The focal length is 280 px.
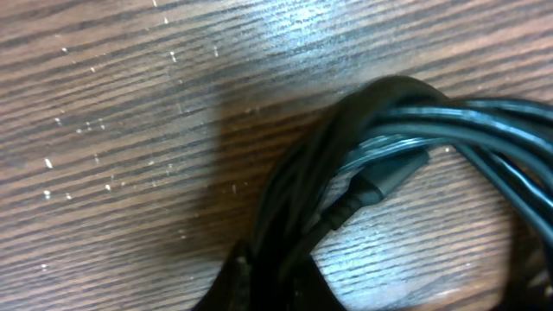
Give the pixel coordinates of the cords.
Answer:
(405, 130)

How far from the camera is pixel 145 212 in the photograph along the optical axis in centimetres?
9.4

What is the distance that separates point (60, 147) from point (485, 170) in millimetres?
136

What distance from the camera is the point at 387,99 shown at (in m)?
0.082

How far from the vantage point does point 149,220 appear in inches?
3.72

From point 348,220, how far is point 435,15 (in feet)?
0.227

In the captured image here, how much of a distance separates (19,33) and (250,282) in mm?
97

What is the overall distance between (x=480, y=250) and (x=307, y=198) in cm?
7.0

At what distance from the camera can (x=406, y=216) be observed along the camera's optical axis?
0.096 metres

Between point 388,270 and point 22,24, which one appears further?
point 388,270

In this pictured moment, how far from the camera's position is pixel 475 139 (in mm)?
84

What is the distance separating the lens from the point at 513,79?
8.7 centimetres

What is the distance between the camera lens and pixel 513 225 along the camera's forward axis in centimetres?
9.8

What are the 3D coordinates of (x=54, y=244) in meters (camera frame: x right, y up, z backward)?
(-0.077, -0.031, -0.096)

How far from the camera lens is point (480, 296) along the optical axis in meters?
0.104

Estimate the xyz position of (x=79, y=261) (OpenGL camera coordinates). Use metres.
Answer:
(-0.069, -0.037, -0.097)
